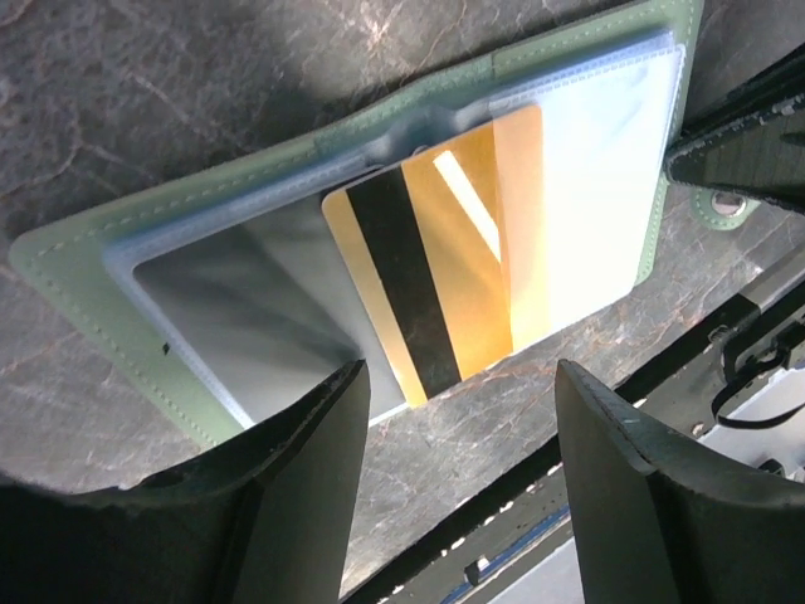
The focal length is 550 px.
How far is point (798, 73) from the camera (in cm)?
13.0
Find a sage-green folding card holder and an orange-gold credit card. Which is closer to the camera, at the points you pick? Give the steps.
Sage-green folding card holder: at (69, 254), depth: about 10.5 cm
Orange-gold credit card: at (435, 223), depth: about 13.2 cm
Comparison: 10.5 < 13.2
Closer to the camera: sage-green folding card holder
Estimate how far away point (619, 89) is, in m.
0.135
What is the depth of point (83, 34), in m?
0.085
